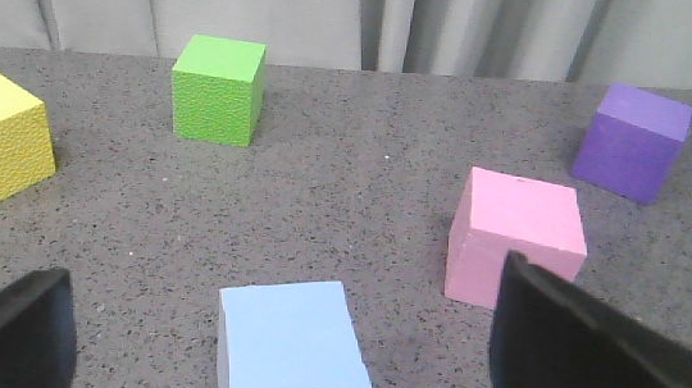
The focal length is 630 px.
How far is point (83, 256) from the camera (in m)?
0.388
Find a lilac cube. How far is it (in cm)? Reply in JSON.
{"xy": [636, 137], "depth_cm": 45.5}
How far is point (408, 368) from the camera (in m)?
0.344
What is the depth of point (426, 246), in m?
0.421
